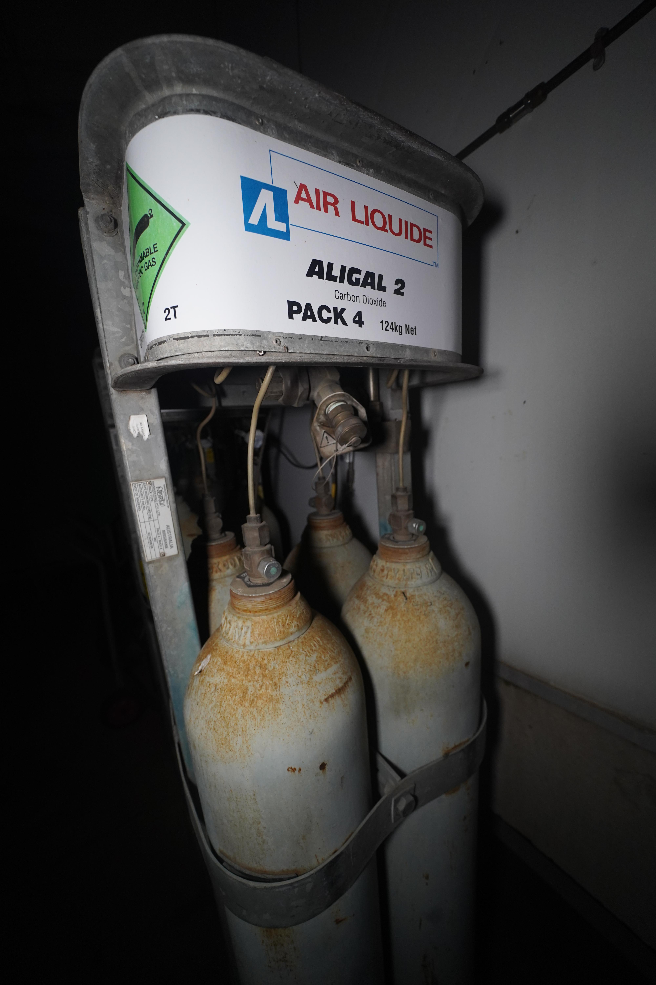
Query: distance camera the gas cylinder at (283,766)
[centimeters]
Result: 59.0 cm
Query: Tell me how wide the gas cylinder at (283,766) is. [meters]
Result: 0.230 m
